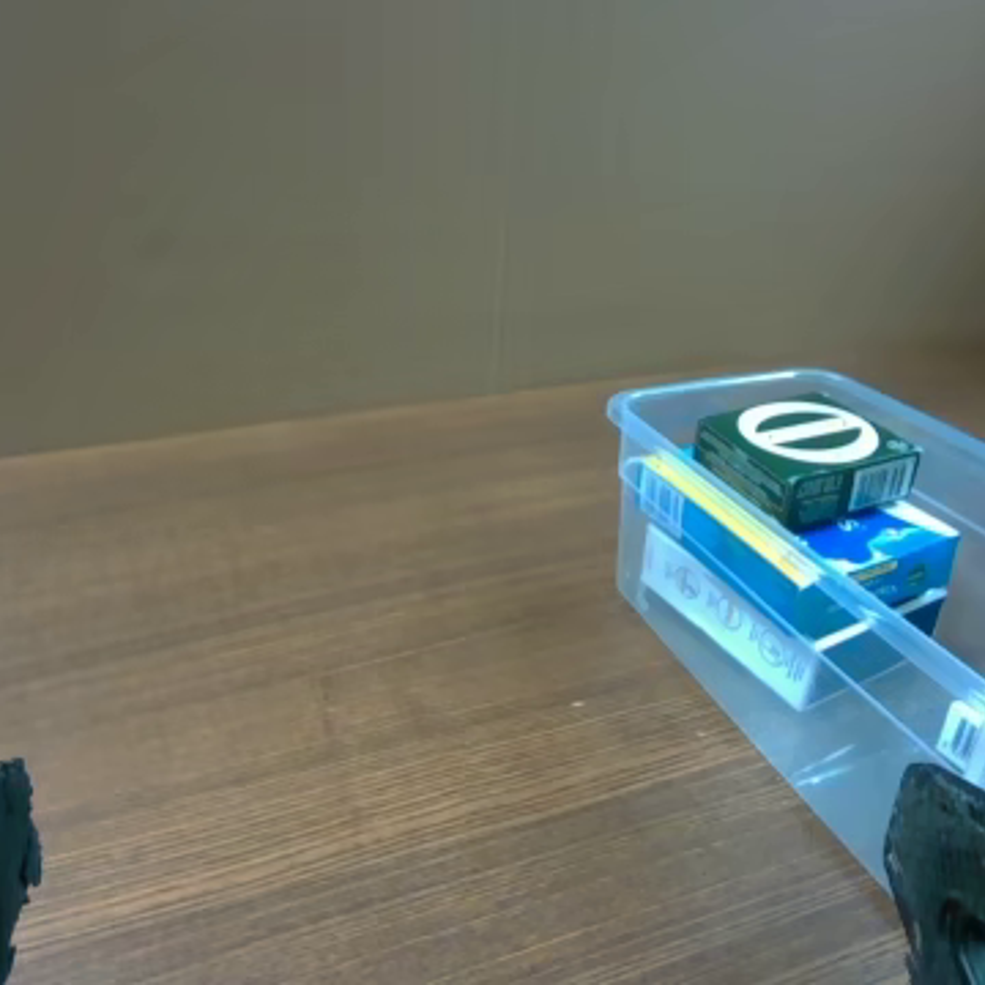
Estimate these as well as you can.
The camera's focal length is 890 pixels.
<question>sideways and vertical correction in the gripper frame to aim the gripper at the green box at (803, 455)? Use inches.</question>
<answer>Right by 5.2 inches / down by 2.7 inches.</answer>
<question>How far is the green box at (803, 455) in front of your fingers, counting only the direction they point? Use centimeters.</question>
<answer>25.1 centimeters.</answer>
